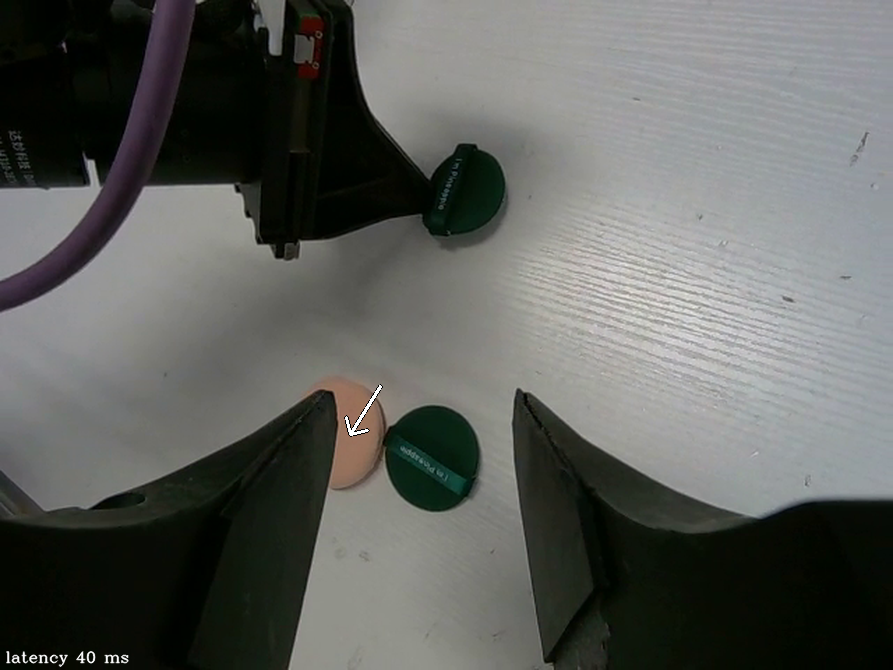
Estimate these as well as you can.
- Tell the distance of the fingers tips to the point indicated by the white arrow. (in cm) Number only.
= 15.4
